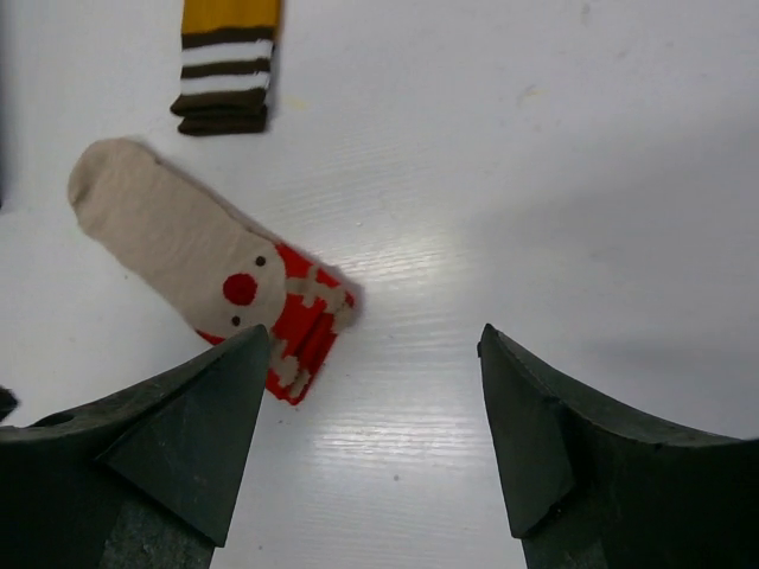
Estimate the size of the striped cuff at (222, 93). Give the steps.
Physical size: about 6.9 cm
Endpoints: (222, 29), (222, 133)
Size in the image = 133 - 29 = 104 px
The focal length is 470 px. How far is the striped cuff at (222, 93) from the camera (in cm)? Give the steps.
Distance = focal length * physical size / size in the image = 470 * 6.9 / 104 = 31.2 cm
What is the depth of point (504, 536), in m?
0.242
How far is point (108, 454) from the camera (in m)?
0.066
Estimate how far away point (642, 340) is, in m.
0.221
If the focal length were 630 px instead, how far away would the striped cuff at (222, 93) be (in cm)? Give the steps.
Distance = focal length * physical size / size in the image = 630 * 6.9 / 104 = 41.8 cm
